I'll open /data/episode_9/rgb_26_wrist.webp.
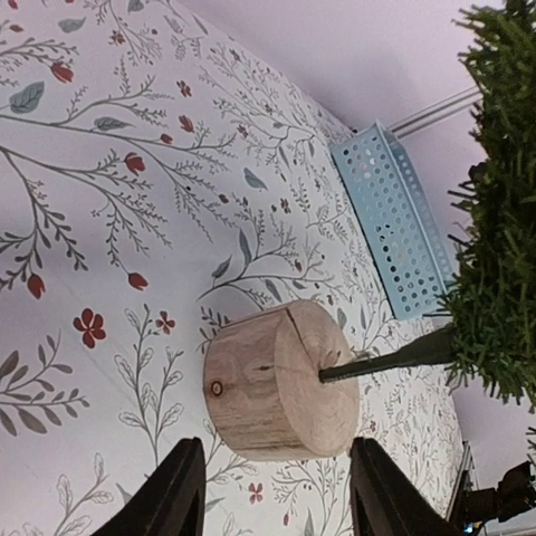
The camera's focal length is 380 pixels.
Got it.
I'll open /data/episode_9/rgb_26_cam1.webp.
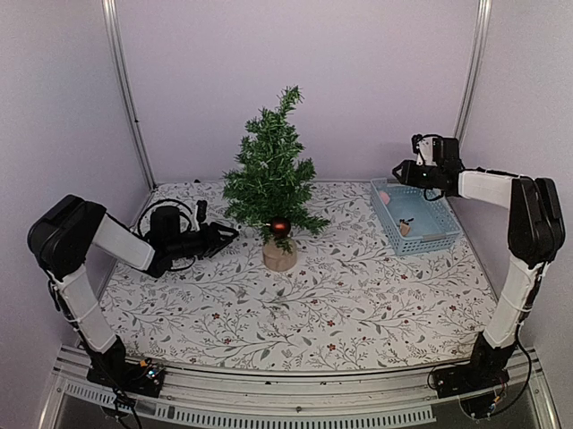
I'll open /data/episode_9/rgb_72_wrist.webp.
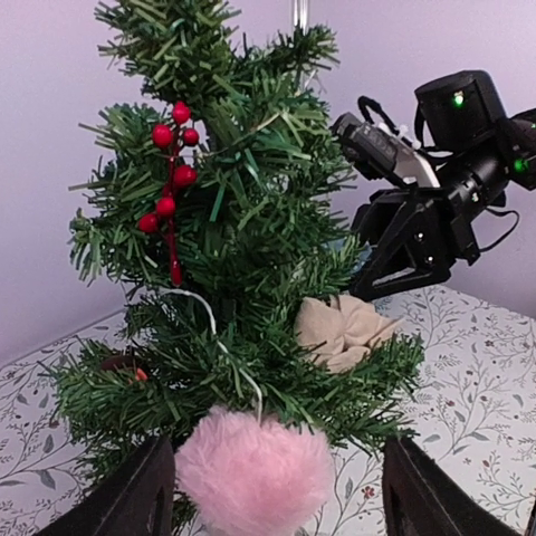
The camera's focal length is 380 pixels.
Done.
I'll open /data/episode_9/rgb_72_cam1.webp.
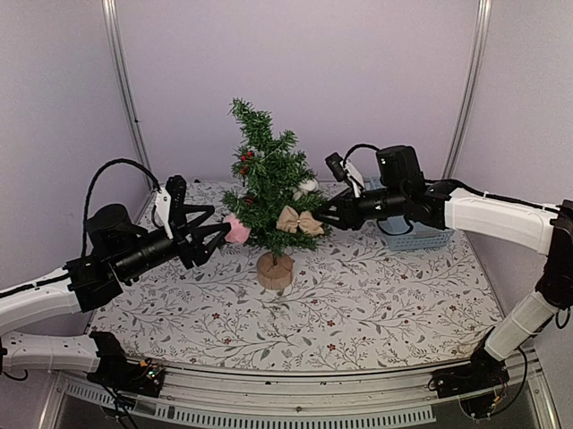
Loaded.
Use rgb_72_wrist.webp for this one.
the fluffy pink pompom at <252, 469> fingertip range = 3.5 cm.
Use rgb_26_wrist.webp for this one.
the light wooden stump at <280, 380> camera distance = 17.7 cm.
